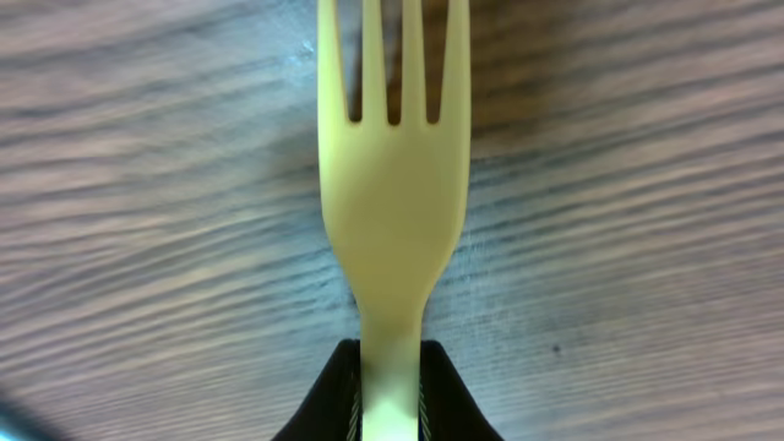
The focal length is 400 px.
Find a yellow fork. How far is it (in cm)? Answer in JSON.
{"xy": [393, 167], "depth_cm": 7.6}
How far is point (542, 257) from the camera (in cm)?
9.7
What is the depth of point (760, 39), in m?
0.073
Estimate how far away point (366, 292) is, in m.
0.081
